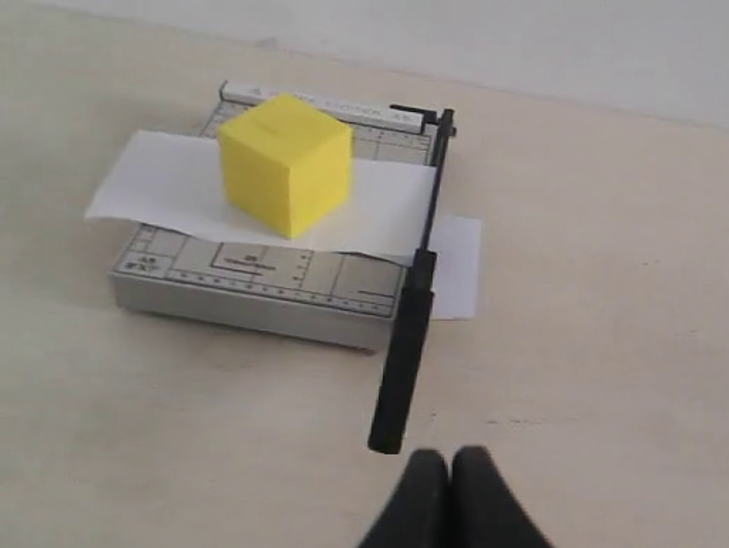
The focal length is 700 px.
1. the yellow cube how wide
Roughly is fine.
4 inches
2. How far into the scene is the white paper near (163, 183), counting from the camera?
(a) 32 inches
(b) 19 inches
b
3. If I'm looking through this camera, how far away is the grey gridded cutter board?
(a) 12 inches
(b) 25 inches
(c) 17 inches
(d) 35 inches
c
